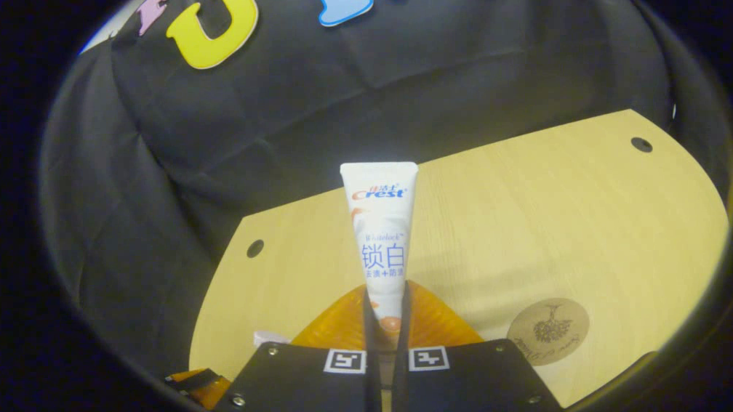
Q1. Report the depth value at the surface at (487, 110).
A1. about 39.2 cm

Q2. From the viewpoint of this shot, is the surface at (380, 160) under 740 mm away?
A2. yes

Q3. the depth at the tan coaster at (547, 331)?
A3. about 15.1 cm

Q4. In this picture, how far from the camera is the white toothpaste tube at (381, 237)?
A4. about 11.0 cm

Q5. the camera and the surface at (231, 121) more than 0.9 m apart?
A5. no

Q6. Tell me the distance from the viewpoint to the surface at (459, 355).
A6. about 6.3 cm

